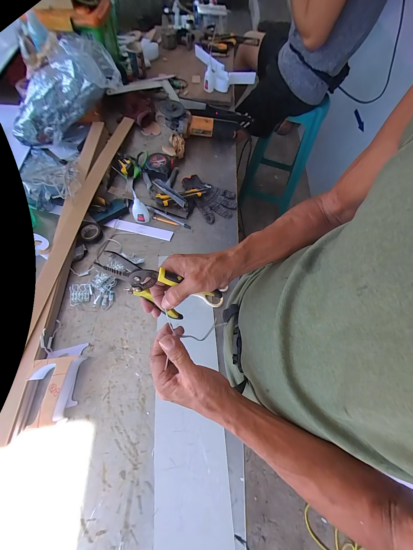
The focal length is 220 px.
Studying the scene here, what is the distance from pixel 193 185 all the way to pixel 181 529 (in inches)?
31.44

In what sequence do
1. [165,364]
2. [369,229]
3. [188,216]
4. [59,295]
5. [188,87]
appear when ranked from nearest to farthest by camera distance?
[369,229] → [165,364] → [59,295] → [188,216] → [188,87]

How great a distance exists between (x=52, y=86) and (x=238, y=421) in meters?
0.93

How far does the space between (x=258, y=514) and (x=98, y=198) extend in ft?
4.72

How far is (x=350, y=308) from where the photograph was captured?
0.21 meters

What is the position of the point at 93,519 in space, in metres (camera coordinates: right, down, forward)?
(-0.199, 0.428, 0.378)

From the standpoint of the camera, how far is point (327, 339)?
9.70 inches

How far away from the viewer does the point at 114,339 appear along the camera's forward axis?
1.667 ft

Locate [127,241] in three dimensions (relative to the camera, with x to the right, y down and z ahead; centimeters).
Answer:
(-22.4, -9.7, 61.5)

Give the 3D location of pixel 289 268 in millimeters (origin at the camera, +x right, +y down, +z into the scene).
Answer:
(127, -11, 330)

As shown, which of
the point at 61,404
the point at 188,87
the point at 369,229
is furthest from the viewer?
the point at 188,87

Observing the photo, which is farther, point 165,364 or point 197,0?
point 197,0

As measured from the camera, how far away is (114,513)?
382 mm

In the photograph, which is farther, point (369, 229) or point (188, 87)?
point (188, 87)

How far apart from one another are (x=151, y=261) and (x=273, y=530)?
127.2 cm

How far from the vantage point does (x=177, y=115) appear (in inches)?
28.30

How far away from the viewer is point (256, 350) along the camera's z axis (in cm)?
30.7

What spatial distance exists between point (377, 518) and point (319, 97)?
1.36 m

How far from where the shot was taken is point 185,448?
1.392ft

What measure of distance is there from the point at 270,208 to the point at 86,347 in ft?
4.92

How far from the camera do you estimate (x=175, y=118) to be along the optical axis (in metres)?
0.73

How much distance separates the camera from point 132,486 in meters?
0.40
